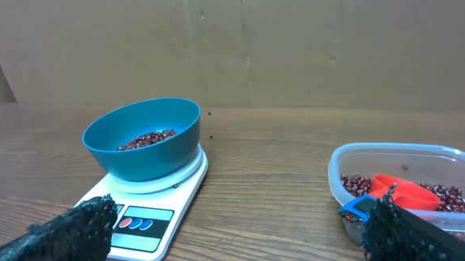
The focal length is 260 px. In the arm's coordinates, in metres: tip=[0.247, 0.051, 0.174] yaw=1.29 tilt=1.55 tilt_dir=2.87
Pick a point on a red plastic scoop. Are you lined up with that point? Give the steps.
Red plastic scoop: pixel (412, 197)
Where the gripper would land if lowered straight down: below the picture
Gap right in the picture ≈ 0.161 m
Gap up in the picture ≈ 0.133 m
Picture right, in the arm's axes = (cos(yaw), sin(yaw)) = (cos(1.29), sin(1.29)) = (0.277, 0.961)
Picture up, in the arm's axes = (-sin(yaw), cos(yaw)) = (-0.961, 0.277)
Move = gap right * picture right + gap up * picture up = 0.161 * (0.277, 0.961) + 0.133 * (-0.961, 0.277) = (-0.083, 0.192) m
Goal = tip + move = (0.247, 0.051) + (-0.083, 0.192) = (0.164, 0.243) m
Length of the move = sqrt((-0.083)^2 + 0.192^2) = 0.209 m
Lined up (within 0.02 m)? 0.209 >= 0.02, so no
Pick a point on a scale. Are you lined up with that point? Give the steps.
Scale: pixel (153, 201)
Where the gripper would land if lowered straight down: below the picture
Gap right in the picture ≈ -0.137 m
Gap up in the picture ≈ 0.185 m
Picture right, in the arm's axes = (cos(yaw), sin(yaw)) = (cos(1.29), sin(1.29)) = (0.277, 0.961)
Picture up, in the arm's axes = (-sin(yaw), cos(yaw)) = (-0.961, 0.277)
Move = gap right * picture right + gap up * picture up = -0.137 * (0.277, 0.961) + 0.185 * (-0.961, 0.277) = (-0.216, -0.080) m
Goal = tip + move = (0.247, 0.051) + (-0.216, -0.080) = (0.031, -0.029) m
Length of the move = sqrt((-0.216)^2 + (-0.080)^2) = 0.230 m
Lined up (within 0.02 m)? 0.230 >= 0.02, so no
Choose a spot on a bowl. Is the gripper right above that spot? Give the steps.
Bowl: pixel (140, 164)
Where the gripper would land if lowered straight down: below the picture
Gap right in the picture ≈ -0.142 m
Gap up in the picture ≈ 0.192 m
Picture right, in the arm's axes = (cos(yaw), sin(yaw)) = (cos(1.29), sin(1.29)) = (0.277, 0.961)
Picture up, in the arm's axes = (-sin(yaw), cos(yaw)) = (-0.961, 0.277)
Move = gap right * picture right + gap up * picture up = -0.142 * (0.277, 0.961) + 0.192 * (-0.961, 0.277) = (-0.224, -0.083) m
Goal = tip + move = (0.247, 0.051) + (-0.224, -0.083) = (0.023, -0.032) m
Length of the move = sqrt((-0.224)^2 + (-0.083)^2) = 0.239 m
Lined up (within 0.02 m)? 0.239 >= 0.02, so no
